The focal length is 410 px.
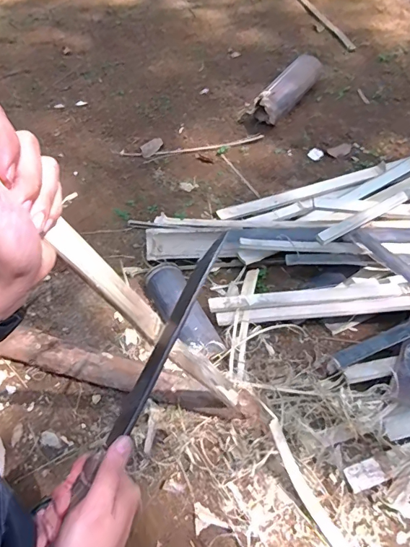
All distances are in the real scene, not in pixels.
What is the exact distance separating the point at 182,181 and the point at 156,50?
77.2 centimetres

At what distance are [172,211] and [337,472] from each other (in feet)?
2.35

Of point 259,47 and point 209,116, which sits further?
point 259,47

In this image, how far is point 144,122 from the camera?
4.487 ft

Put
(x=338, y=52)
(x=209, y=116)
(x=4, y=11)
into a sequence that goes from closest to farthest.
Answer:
(x=209, y=116) < (x=338, y=52) < (x=4, y=11)

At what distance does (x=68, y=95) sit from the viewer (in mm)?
1456

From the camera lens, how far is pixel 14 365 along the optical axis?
32.66 inches

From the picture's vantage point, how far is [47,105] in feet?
4.59

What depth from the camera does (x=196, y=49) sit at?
162.3 cm

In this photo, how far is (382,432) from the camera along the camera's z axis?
2.541 ft

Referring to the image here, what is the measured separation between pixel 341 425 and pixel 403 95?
1.21 metres

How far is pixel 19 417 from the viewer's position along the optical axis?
2.532 feet

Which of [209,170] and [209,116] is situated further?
[209,116]

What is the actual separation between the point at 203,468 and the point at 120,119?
1115 millimetres

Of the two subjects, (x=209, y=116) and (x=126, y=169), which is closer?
(x=126, y=169)

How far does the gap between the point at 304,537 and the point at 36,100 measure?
150.4cm

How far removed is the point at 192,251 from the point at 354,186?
499 mm

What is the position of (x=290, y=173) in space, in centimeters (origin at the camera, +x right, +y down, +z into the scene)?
(25.2, -30.2, 125.1)

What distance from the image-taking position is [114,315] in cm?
91.5

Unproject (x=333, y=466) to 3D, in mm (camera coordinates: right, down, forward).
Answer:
(224, 340, 773)

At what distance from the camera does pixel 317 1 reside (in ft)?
6.23

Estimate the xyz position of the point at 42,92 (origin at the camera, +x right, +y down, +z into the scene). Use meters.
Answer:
(-0.615, -0.685, 1.460)

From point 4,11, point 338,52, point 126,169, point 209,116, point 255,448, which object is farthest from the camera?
point 4,11
